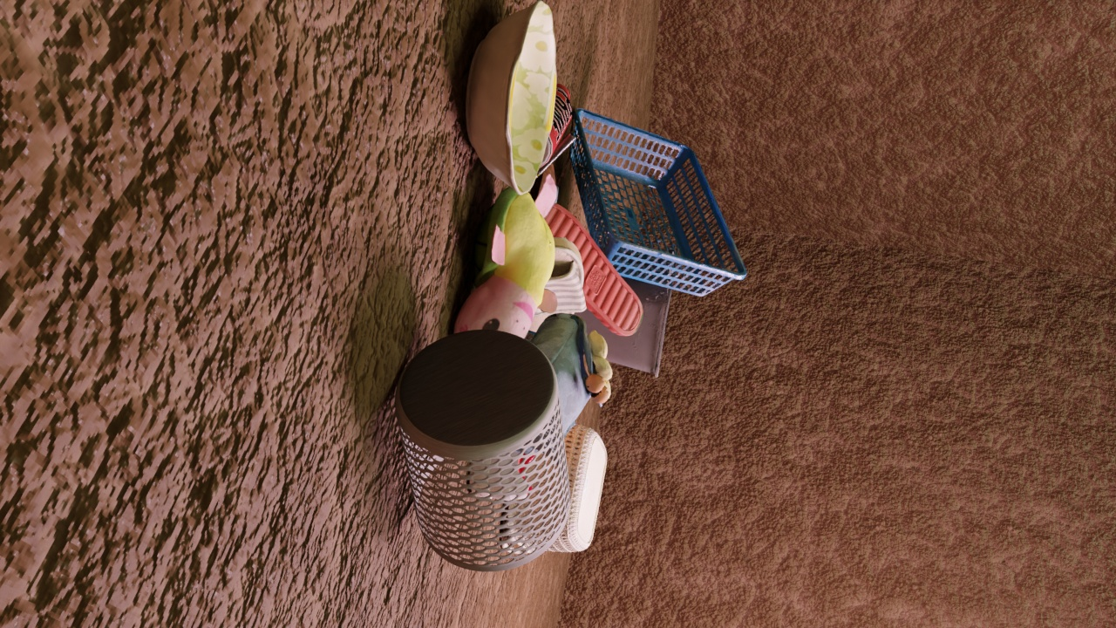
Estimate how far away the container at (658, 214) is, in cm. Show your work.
Opposite edges: (610, 118), (686, 293)
True size: about 32.4 cm
Size in pixels = sqrt((686 - 610)^2 + (293 - 118)^2) = 191 px
Focal length: about 800 px
Depth = focal length * true size / size in pixels = 800 * 32.4 / 191 = 135.7 cm
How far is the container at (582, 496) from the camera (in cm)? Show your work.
Opposite edges: (590, 427), (569, 552)
True size: about 22.7 cm
Size in pixels = sqrt((590 - 569)^2 + (552 - 427)^2) = 127 px
Depth = focal length * true size / size in pixels = 800 * 22.7 / 127 = 143.0 cm
